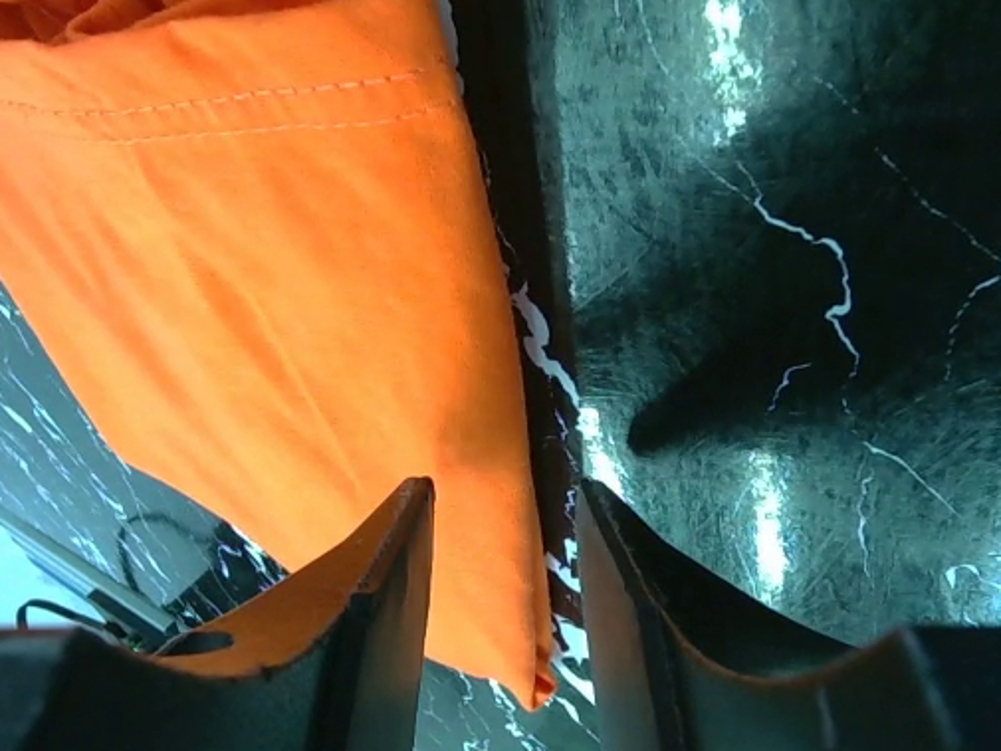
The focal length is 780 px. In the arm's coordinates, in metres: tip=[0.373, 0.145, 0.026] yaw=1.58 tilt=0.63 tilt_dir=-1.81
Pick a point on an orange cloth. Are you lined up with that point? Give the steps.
Orange cloth: pixel (189, 121)
Spot straight below the gripper: (526, 467)
Error right in the picture ~ -0.055 m
Error up in the picture ~ 0.064 m
Picture right, in the arm's axes = (cos(yaw), sin(yaw)) = (cos(1.58), sin(1.58)) = (-0.009, 1.000)
Picture up, in the arm's axes = (-sin(yaw), cos(yaw)) = (-1.000, -0.009)
Move = error right * picture right + error up * picture up = -0.055 * (-0.009, 1.000) + 0.064 * (-1.000, -0.009) = (-0.064, -0.056) m
New position = tip + move = (0.373, 0.145) + (-0.064, -0.056) = (0.309, 0.089) m
Distance to move = sqrt((-0.064)**2 + (-0.056)**2) = 0.085 m
Lined up (within 0.02 m)? 0.085 >= 0.02, so no
